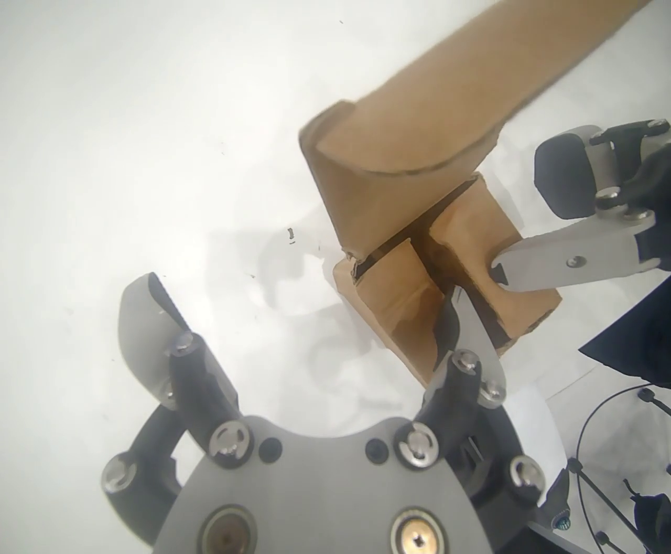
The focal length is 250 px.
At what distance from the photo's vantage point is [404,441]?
57 millimetres

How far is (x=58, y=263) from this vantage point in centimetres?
18.3

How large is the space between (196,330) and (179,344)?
0.129m

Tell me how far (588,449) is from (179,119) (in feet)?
6.009

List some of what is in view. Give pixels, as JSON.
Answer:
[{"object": "upright lid", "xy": [445, 105]}]

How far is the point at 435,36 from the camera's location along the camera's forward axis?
187mm

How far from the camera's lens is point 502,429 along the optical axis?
2.82 inches

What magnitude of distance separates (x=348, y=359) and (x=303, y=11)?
10.75 inches

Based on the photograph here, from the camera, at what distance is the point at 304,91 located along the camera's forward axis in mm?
185

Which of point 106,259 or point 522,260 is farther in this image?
point 106,259

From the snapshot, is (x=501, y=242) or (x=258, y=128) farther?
(x=258, y=128)

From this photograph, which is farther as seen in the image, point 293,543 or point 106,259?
point 106,259

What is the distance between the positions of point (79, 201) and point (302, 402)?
0.234 metres

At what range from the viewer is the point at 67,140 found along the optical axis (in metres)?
0.178

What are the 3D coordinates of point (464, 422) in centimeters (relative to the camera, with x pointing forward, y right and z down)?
(6.6, 3.7, 3.9)

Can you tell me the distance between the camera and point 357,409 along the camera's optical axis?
0.664ft

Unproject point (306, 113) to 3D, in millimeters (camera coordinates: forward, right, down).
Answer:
(186, -14, -123)

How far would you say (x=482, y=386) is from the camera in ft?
0.260
